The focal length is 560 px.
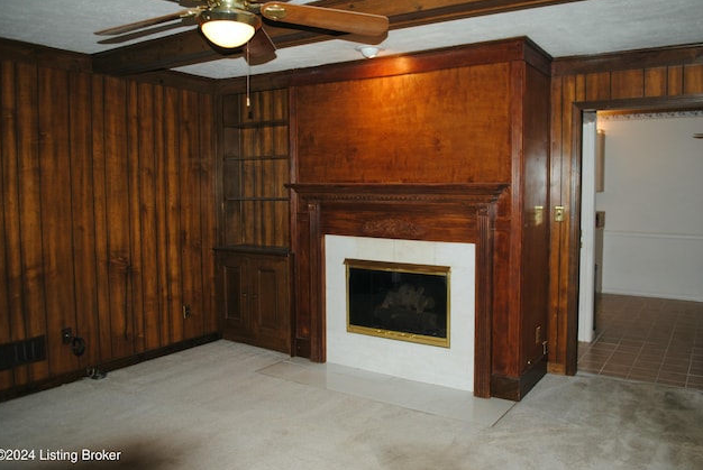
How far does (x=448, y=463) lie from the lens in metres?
2.96

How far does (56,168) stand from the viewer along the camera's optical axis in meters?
4.15

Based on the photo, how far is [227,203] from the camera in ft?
18.1

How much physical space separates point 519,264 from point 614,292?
4.46 meters

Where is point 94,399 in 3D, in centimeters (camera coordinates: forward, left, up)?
(392, 178, -115)

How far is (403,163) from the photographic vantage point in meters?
4.17

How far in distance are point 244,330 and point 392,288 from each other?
65.3 inches

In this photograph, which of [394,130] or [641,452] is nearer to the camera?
[641,452]

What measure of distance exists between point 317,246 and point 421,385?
140cm

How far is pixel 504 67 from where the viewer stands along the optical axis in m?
3.74

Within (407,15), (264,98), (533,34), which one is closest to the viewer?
(407,15)

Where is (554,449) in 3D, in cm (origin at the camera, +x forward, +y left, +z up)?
(313, -113, -119)

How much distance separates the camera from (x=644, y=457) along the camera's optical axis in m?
3.04

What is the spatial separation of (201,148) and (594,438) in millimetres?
3992

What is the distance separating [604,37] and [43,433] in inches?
168

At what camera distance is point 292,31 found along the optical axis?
10.6ft

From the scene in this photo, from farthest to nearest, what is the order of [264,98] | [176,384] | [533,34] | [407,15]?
[264,98] → [176,384] → [533,34] → [407,15]

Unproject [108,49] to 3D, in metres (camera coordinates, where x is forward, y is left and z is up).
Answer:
(4.14, 1.78, 1.36)

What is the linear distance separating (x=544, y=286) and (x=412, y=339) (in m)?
1.09

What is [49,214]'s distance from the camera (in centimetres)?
411

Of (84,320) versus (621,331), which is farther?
(621,331)

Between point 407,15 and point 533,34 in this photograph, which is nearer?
point 407,15

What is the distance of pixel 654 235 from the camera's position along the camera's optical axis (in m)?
7.24
